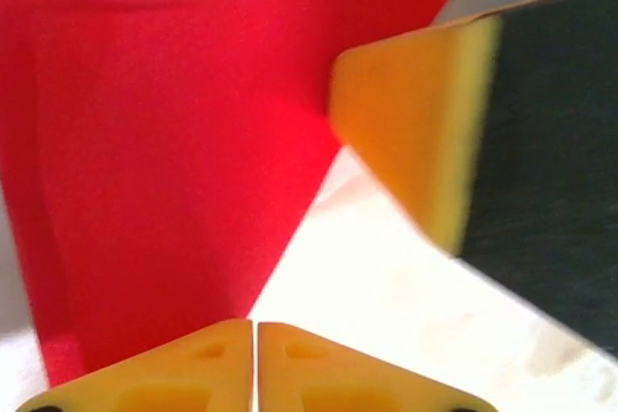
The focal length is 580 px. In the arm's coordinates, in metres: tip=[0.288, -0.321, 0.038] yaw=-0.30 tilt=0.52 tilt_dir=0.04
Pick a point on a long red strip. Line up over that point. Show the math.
Long red strip: at (175, 46)
Where the gripper would land: (201, 283)
Gap right in the picture ~ -0.003 m
Gap up in the picture ~ 0.047 m
Picture right, in the arm's axes = (cos(yaw), sin(yaw)) = (cos(-0.30), sin(-0.30)) = (0.955, -0.296)
Picture up, in the arm's axes = (-sin(yaw), cos(yaw)) = (0.296, 0.955)
Move = gap right * picture right + gap up * picture up = -0.003 * (0.955, -0.296) + 0.047 * (0.296, 0.955) = (0.011, 0.046) m
Goal = tip + move = (0.288, -0.321) + (0.011, 0.046) = (0.299, -0.275) m
Length of the move = sqrt(0.011**2 + 0.046**2) = 0.047 m
Lined up to begin with (within 0.02 m)? 0.047 >= 0.02, so no
